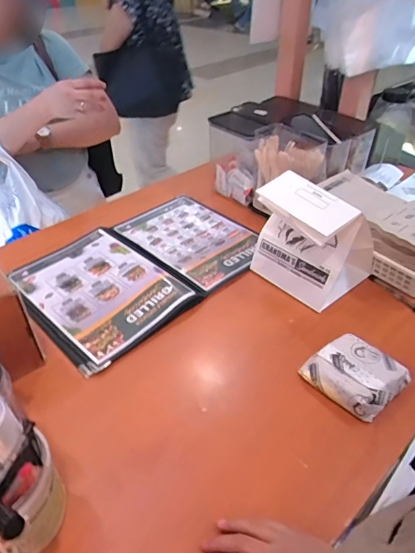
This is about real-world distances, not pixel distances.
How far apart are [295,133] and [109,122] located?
0.558 m

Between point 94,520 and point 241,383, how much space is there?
26.0cm

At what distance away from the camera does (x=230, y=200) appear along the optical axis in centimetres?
104.6

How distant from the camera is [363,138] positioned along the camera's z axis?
35.26 inches

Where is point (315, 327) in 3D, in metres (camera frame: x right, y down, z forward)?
(0.184, 0.087, 0.716)

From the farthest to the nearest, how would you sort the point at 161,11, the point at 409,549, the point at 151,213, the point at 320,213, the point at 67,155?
the point at 161,11
the point at 67,155
the point at 151,213
the point at 320,213
the point at 409,549

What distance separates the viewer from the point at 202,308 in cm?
72.5

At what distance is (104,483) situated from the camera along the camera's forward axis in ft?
1.674

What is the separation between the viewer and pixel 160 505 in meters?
0.489

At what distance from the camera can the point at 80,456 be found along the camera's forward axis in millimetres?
536

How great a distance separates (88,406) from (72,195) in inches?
33.28

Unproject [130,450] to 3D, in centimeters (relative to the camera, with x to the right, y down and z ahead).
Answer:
(-9.8, 22.3, 53.8)

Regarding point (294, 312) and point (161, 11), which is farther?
point (161, 11)

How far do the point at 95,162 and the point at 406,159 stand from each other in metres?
0.956

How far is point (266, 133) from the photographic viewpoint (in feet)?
2.956

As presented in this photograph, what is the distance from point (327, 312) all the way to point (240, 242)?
25.2 cm

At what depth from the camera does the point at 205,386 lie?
619 millimetres

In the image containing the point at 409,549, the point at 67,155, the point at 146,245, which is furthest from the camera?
the point at 67,155

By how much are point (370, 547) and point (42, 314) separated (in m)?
0.622

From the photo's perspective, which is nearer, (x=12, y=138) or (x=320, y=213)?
(x=320, y=213)

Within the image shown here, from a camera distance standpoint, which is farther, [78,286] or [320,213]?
[78,286]

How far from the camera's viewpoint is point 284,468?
530 millimetres

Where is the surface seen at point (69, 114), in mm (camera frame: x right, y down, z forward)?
(-318, -374, 971)
